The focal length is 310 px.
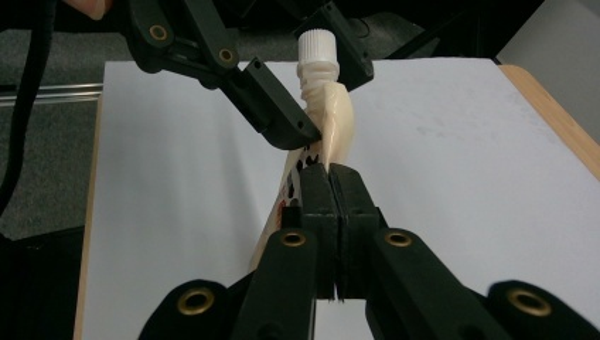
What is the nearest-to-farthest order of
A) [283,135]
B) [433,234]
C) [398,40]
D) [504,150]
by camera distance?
[283,135]
[433,234]
[504,150]
[398,40]

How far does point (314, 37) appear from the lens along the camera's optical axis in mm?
113

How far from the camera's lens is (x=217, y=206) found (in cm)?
25.1

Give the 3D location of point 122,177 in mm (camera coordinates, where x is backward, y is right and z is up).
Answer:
(-252, -146, -7)

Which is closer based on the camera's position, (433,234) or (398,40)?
(433,234)

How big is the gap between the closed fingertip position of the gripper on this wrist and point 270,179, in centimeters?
16.5

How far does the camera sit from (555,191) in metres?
0.320

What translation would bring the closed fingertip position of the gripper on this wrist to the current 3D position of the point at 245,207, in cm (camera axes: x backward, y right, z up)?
(-14.2, -5.3, -2.5)

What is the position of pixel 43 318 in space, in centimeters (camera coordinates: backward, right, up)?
(-27.7, -23.2, -13.4)

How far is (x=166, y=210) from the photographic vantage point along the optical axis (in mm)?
242

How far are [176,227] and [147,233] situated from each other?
2.0 centimetres

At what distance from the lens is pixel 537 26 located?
4.202 feet

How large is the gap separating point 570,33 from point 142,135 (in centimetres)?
156.7

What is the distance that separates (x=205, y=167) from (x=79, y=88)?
3.898 feet

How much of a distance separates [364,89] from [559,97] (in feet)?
4.412

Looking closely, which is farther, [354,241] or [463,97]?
[463,97]

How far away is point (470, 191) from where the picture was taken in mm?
302

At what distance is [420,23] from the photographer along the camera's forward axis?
4.666 ft

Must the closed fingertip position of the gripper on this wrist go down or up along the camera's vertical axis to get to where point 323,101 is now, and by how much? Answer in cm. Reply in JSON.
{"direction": "up", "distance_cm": 3.0}

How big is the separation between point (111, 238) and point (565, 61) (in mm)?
1619

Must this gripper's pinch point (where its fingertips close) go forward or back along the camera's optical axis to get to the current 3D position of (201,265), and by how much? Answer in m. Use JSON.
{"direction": "forward", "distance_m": 0.110}

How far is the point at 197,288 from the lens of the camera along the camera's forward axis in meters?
0.057

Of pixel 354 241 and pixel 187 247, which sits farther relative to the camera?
pixel 187 247

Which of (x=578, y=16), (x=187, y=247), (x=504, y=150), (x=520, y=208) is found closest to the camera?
(x=187, y=247)

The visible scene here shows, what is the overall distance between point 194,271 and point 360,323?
0.406ft

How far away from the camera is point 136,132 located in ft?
0.917

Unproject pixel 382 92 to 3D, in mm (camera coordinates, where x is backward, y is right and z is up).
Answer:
(-365, 99, 91)
